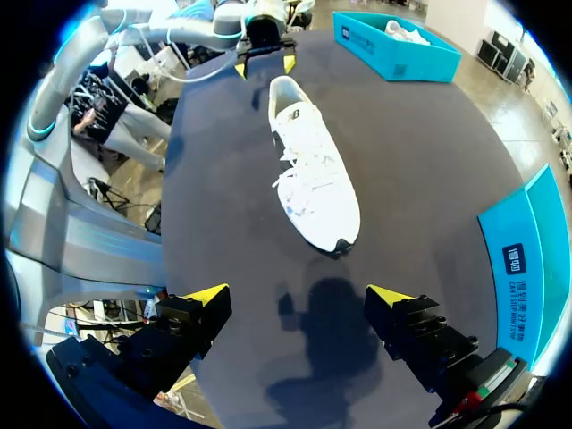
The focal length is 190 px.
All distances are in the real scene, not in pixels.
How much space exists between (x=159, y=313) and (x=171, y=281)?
1.059ft

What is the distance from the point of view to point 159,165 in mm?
1362

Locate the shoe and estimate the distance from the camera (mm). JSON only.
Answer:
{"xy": [313, 177], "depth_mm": 237}

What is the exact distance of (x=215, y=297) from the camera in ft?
0.278

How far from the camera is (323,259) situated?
27.9 centimetres

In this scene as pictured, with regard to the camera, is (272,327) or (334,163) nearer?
(334,163)

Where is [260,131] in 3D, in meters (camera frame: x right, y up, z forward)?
(-0.082, 0.189, 0.368)

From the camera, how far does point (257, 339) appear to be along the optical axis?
25.7 centimetres

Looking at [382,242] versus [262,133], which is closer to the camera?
[382,242]

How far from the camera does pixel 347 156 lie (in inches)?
12.61

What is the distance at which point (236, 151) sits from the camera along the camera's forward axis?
0.363m

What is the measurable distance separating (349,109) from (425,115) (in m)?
0.197

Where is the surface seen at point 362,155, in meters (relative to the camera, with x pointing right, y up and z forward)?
(0.117, 0.119, 0.317)

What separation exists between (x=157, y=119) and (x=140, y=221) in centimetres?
95.6

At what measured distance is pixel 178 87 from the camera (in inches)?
76.85

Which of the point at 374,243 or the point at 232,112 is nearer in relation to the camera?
the point at 374,243

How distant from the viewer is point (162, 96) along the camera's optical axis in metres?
2.019

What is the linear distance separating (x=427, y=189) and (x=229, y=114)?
1.577ft
